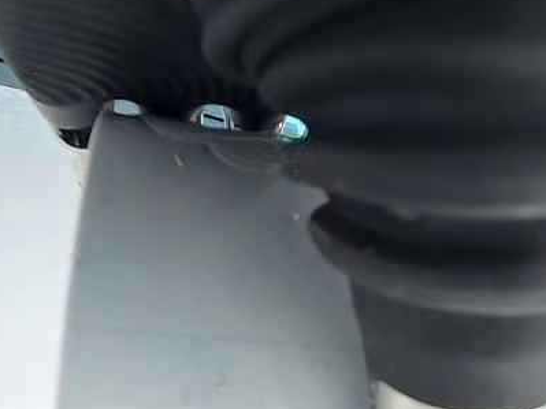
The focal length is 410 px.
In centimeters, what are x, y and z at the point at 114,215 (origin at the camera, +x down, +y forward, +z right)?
(0.2, 7.9, -3.0)

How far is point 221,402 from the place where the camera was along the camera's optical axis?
0.244 feet

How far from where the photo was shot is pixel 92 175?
0.266 ft

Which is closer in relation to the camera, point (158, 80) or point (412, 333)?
point (412, 333)

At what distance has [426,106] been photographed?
54mm

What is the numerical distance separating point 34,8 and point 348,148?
57 millimetres

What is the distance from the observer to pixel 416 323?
0.205 ft

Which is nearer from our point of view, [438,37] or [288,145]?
[438,37]

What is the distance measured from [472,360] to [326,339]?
27 millimetres

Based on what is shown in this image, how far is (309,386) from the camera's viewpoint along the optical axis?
0.252ft

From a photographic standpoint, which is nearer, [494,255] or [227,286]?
[494,255]

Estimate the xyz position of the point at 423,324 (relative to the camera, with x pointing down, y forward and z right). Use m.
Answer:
(0.018, 0.062, 0.023)

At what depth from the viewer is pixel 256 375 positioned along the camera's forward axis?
0.076 metres

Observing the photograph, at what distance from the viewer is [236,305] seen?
78 mm

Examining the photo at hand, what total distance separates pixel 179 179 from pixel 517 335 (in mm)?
64

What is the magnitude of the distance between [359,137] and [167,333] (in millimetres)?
49

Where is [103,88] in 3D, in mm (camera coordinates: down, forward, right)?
(-23, 87, -34)

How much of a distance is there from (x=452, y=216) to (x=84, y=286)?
0.211 feet

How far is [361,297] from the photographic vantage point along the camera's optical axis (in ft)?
0.224

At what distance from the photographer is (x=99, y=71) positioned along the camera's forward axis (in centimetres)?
8.4

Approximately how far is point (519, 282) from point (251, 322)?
45 mm
